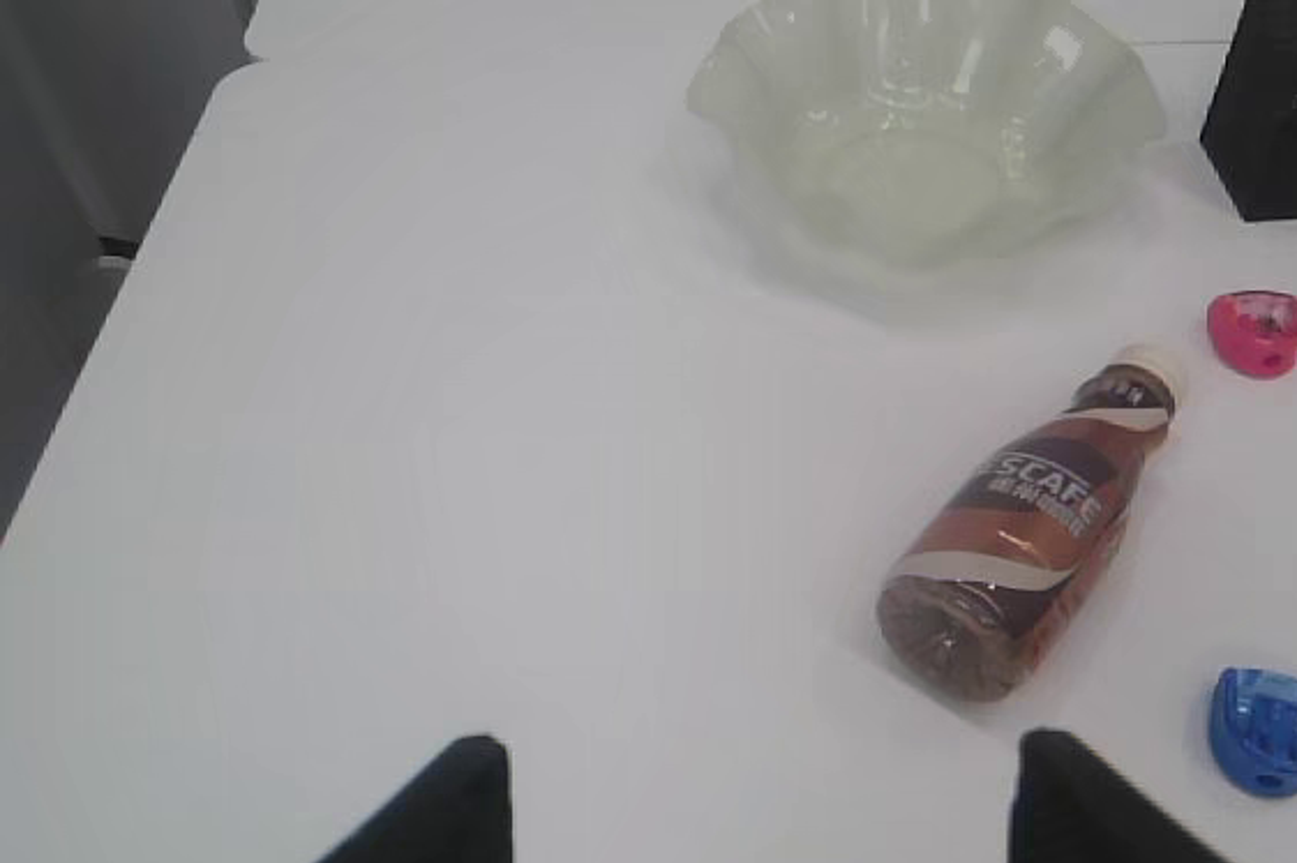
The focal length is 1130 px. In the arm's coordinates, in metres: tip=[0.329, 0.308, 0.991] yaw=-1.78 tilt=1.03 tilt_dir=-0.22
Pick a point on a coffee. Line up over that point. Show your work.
Coffee: pixel (1028, 552)
Going straight down, the gripper lands: below the picture
Error right in the picture ~ 0.094 m
Error up in the picture ~ 0.169 m
Picture right, in the arm's axes = (cos(yaw), sin(yaw)) = (cos(-1.78), sin(-1.78)) = (-0.208, -0.978)
Picture up, in the arm's axes = (-sin(yaw), cos(yaw)) = (0.978, -0.208)
Move = error right * picture right + error up * picture up = 0.094 * (-0.208, -0.978) + 0.169 * (0.978, -0.208) = (0.146, -0.127) m
Target = tip + move = (0.329, 0.308) + (0.146, -0.127) = (0.475, 0.181) m
Distance to move = sqrt(0.146**2 + (-0.127)**2) = 0.194 m
Lined up before the move (within 0.02 m)? 0.194 >= 0.02, so no
